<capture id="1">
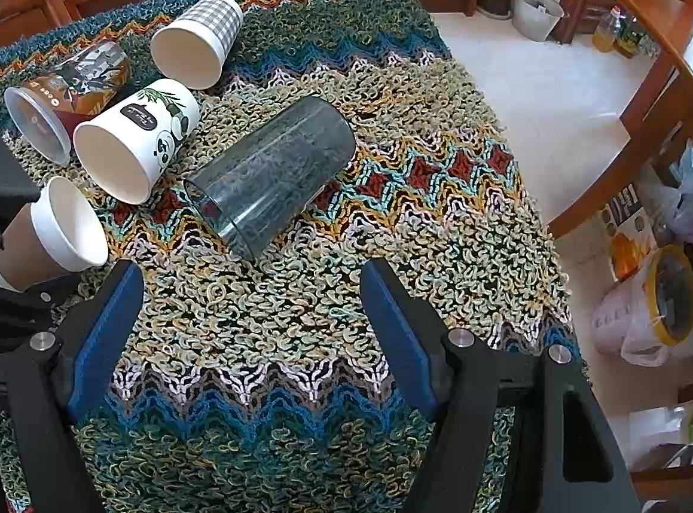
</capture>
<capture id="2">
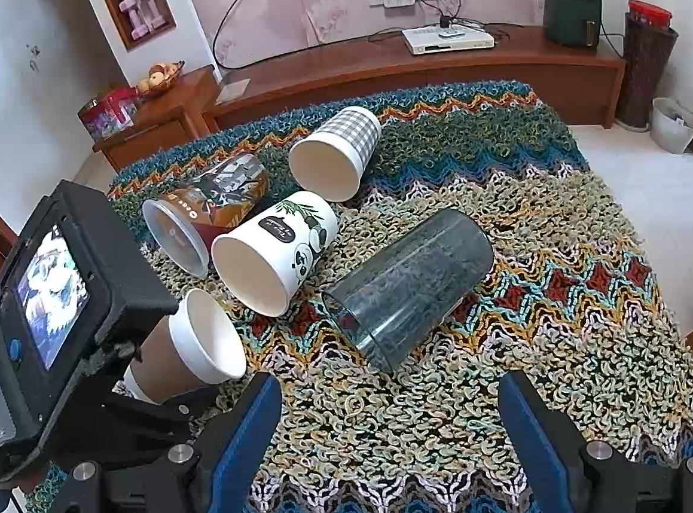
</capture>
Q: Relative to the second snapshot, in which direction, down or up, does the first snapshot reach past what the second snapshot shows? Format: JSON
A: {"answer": "down"}
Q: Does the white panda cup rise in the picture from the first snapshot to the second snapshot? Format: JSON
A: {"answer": "no"}
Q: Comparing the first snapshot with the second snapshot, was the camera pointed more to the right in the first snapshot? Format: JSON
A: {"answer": "yes"}
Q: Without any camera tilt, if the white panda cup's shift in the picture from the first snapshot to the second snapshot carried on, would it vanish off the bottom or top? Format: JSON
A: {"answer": "bottom"}
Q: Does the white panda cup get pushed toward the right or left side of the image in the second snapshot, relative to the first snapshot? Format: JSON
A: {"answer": "right"}
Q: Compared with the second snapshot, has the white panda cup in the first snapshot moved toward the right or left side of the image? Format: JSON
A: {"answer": "left"}
